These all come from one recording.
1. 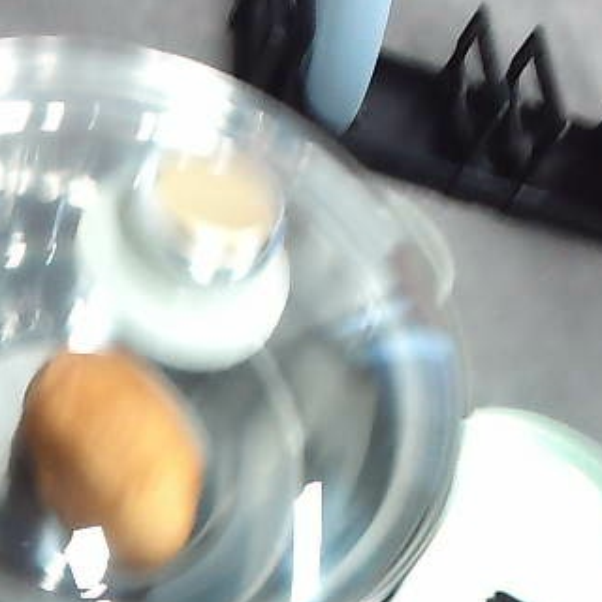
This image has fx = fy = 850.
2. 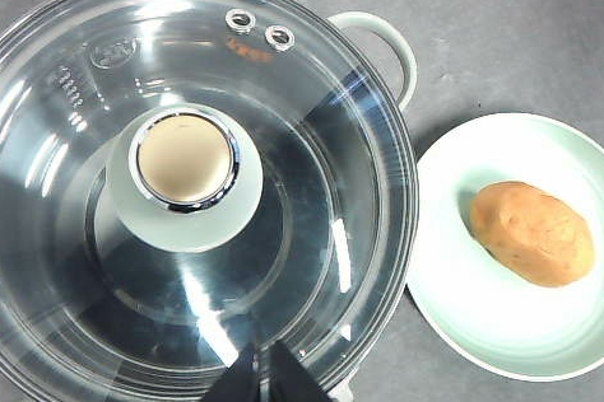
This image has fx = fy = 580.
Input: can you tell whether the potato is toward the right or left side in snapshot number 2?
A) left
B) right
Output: B
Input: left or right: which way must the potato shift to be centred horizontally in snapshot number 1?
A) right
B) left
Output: A
